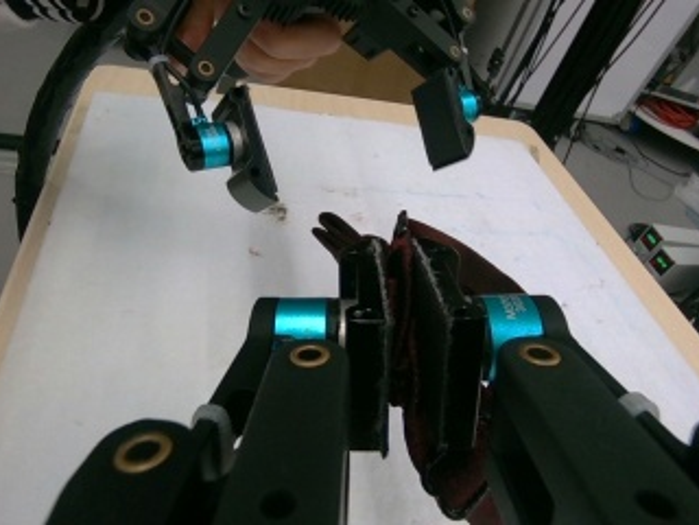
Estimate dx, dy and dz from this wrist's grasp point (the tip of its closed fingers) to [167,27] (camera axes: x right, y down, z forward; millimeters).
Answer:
(-67, -83, 40)

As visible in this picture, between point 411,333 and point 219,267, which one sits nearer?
point 411,333

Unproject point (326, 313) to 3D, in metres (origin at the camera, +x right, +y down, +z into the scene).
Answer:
(-0.004, 0.009, 0.086)

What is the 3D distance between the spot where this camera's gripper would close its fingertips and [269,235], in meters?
0.285

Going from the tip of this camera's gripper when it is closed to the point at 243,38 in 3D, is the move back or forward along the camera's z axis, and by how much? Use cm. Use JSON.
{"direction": "forward", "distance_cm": 4.7}

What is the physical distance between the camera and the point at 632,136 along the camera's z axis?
2.627 m

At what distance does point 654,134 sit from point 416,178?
9.450ft

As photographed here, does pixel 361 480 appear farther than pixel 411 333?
Yes

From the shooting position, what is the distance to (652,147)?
259.5cm

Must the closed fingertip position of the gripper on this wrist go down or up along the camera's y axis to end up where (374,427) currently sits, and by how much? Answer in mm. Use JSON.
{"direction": "down", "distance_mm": 23}

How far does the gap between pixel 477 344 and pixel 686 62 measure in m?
3.439

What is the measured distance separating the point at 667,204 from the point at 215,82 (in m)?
2.504

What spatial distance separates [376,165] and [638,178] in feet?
7.407

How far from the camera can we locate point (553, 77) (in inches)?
53.29

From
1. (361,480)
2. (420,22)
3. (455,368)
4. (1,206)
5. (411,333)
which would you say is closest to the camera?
(455,368)

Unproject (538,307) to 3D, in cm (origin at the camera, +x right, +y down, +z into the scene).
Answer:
(3.4, 0.8, 8.5)

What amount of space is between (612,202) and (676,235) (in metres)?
0.455

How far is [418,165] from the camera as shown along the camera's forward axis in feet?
1.714

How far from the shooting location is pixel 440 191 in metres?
0.497

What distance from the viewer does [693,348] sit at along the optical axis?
43.7cm

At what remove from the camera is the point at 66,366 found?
270 millimetres

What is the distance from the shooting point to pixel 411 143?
55.2cm

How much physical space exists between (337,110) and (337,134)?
0.088 meters

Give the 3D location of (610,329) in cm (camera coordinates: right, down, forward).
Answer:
(22.5, 5.8, 41.1)

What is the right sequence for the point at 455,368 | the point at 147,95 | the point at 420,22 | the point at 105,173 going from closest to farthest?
the point at 455,368 → the point at 420,22 → the point at 105,173 → the point at 147,95

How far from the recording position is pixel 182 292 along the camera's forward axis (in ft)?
1.070

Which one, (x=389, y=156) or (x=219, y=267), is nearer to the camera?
(x=219, y=267)
